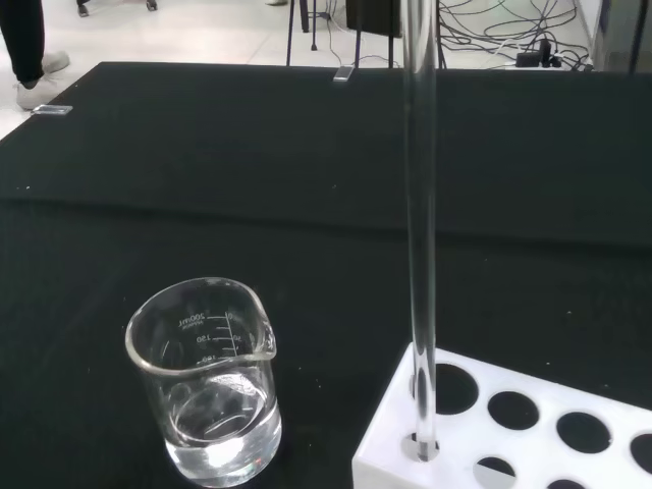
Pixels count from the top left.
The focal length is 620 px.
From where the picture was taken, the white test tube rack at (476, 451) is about 10 inches away.
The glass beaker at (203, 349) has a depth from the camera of 14 inches.
